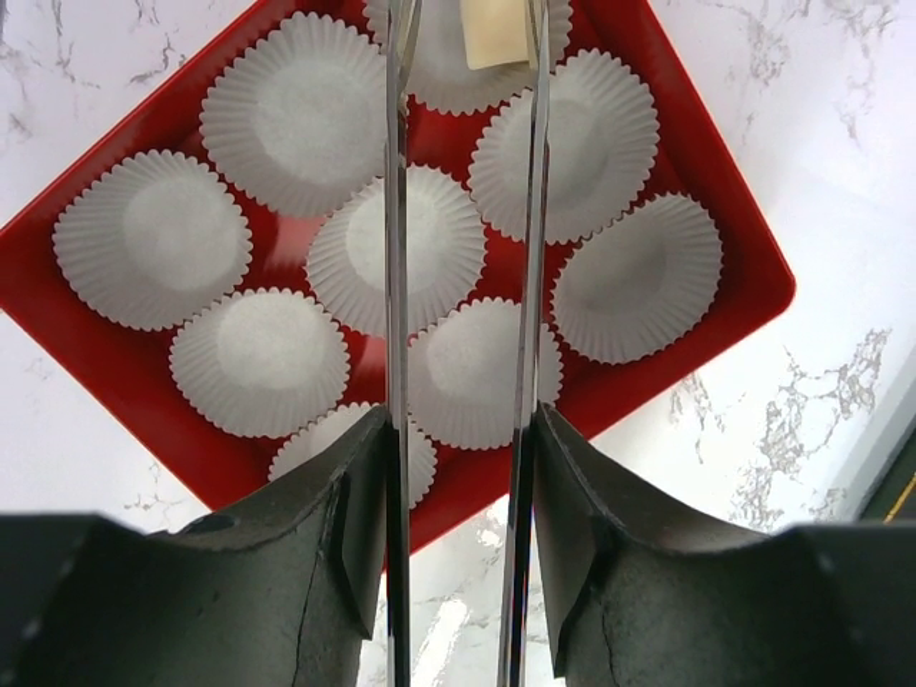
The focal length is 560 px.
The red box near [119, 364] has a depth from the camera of 23.5 cm.
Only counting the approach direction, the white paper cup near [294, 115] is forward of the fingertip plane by 12.5 cm.
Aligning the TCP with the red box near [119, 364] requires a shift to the left.
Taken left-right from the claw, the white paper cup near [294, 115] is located 6.4 cm left.
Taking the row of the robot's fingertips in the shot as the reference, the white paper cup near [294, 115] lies above it.
